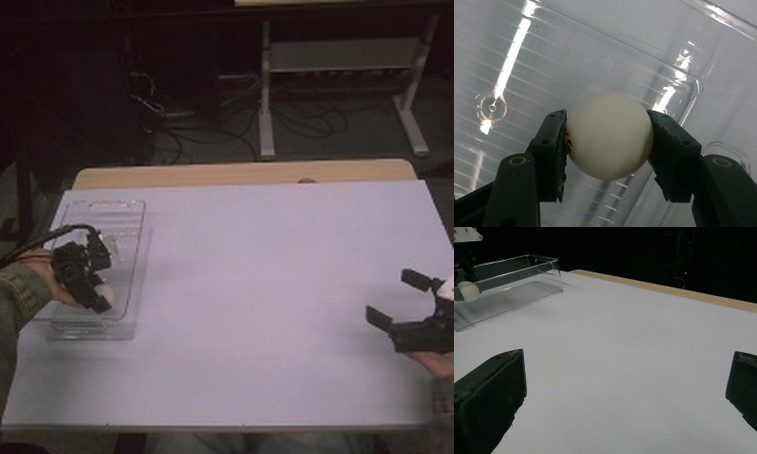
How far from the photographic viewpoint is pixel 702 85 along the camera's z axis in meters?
0.153

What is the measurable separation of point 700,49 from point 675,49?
0.018m

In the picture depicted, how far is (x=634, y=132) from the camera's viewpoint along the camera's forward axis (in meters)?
0.075

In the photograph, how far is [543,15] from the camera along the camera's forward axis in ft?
0.438

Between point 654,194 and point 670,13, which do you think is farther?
point 654,194

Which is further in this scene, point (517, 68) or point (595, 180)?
point (595, 180)

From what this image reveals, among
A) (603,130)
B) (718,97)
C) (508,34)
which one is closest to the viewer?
(603,130)

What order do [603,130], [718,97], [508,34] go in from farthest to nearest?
1. [718,97]
2. [508,34]
3. [603,130]

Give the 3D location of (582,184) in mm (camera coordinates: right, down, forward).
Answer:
(-18, 55, 158)

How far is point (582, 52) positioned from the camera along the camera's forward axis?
14.0cm

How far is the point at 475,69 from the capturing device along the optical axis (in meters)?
0.136

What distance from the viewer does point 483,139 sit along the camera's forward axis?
0.479ft

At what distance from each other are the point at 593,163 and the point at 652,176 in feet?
0.335

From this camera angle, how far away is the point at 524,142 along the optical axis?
0.487 feet

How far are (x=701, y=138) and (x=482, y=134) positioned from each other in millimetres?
165

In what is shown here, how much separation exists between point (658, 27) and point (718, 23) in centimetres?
4.1

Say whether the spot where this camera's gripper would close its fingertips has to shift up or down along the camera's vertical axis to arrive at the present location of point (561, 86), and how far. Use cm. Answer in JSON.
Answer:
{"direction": "up", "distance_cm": 2.7}

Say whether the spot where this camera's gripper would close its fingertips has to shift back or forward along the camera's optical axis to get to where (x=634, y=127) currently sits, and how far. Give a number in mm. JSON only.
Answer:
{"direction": "back", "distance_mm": 39}

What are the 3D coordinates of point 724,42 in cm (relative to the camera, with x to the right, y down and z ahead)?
(8.2, -4.9, 14.9)

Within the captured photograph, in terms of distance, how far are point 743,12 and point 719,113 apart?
0.070 m

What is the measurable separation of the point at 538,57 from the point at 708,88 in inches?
4.85

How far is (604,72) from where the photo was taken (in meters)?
0.143

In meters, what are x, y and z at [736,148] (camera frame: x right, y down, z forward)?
(0.100, 0.027, 0.166)

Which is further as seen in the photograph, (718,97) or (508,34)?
(718,97)

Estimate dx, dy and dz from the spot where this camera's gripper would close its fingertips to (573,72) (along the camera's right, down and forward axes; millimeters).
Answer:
(-22, -36, 28)

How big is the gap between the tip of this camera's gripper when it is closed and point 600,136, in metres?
0.042

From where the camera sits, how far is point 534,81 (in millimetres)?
141
